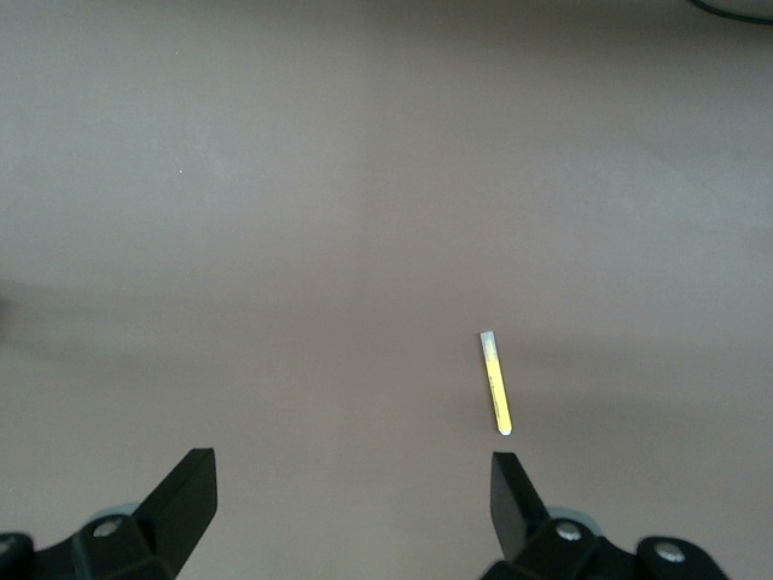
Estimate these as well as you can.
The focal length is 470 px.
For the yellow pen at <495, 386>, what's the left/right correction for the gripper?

right by 146mm

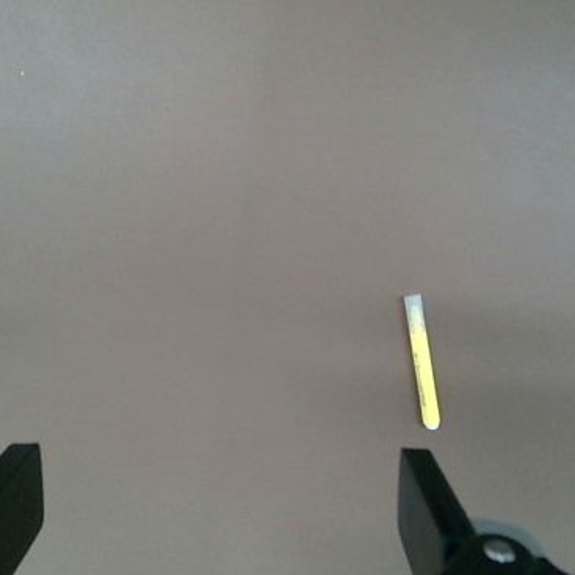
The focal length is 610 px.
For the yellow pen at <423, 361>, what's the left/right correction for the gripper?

right by 164mm

